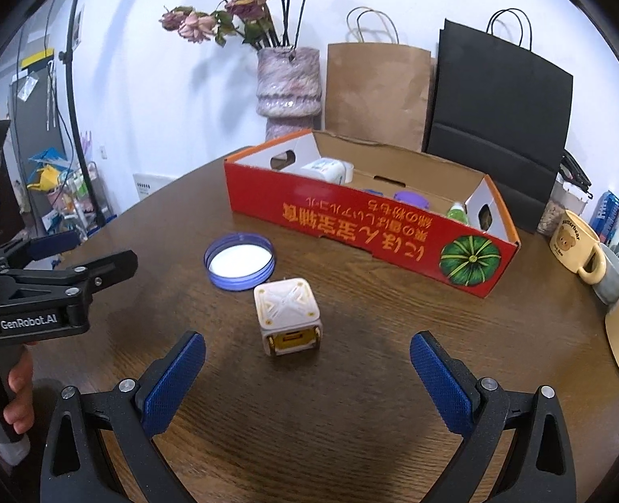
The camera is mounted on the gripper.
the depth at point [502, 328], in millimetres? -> The camera is 170 millimetres from point [502, 328].
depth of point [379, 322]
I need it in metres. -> I'd say 0.183 metres.
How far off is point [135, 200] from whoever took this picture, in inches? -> Depth: 40.8 inches.
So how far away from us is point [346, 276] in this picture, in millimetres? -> The camera is 223 millimetres from point [346, 276].
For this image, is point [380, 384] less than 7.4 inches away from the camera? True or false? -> True
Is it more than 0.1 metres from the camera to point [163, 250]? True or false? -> True
